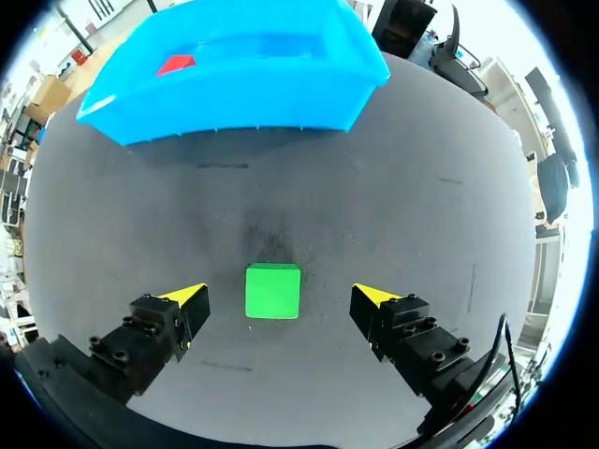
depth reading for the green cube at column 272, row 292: 0.096 metres
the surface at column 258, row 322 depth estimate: 0.121 metres
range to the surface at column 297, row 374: 0.116 metres
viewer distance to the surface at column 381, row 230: 0.131 metres
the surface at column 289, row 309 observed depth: 0.096 metres
